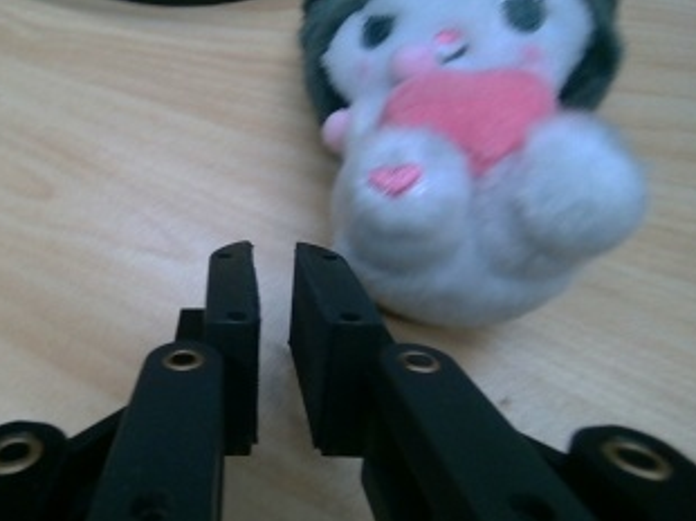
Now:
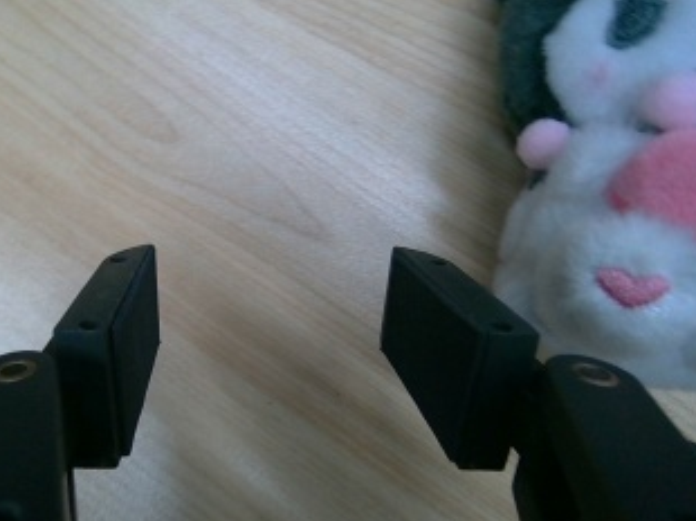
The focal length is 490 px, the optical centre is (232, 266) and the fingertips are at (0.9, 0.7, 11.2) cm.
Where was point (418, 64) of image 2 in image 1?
[260, 120]
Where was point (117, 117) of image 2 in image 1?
out of view
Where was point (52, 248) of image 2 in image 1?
out of view
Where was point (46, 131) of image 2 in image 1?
out of view
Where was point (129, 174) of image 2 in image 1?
[6, 226]
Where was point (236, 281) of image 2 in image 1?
[107, 304]
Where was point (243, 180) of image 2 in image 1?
[112, 219]
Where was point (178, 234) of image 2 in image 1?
[50, 270]
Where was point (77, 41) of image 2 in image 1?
out of view
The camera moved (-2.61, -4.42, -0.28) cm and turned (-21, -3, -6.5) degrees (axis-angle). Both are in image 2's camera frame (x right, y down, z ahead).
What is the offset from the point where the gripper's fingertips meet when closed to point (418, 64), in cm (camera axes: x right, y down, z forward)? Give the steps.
Same point in image 1: (260, 120)
Lens distortion: small
With the camera's turn undone = (260, 120) rotated by (21, 3, 6.5) degrees = (326, -105)
Parallax in y = -105 - 64 = -169 px
Pixels from centre = -105 - 266 = -371 px
Depth = (focal length * move down - pixels from centre * move ahead) / parallax = (490 * (-4.42) - (-371) * (-0.28)) / (-169) = (-2165.8 - 103.88) / (-169) = -2269.68 / (-169) = 13.4 cm
Right of the camera = (x - centre x) * depth / focal length = (418 - 232) * 13.4 / 490 = 5.1 cm
Down from the camera = (y - centre y) * depth / focal length = (64 - 266) * 13.4 / 490 = -5.5 cm
From the fingertips = (right, down, depth) - fingertips = (5.1, -5.5, 13.4) - (0.9, 0.7, 11.2) = (4.2, -6.2, 2.2) cm
Between the fingers? no
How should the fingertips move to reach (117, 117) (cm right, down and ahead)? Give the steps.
Same point in image 1: out of view, so can't triangulate
Depth: about 13.7 cm
Right of the camera = (x - centre x) * depth / focal length = (117 - 232) * 13.7 / 490 = -3.2 cm
Down from the camera = (y - centre y) * depth / focal length = (117 - 266) * 13.7 / 490 = -4.2 cm
From the fingertips = (right, down, depth) - fingertips = (-3.2, -4.2, 13.7) - (0.9, 0.7, 11.2) = (-4.1, -4.9, 2.5) cm
Between the fingers? no
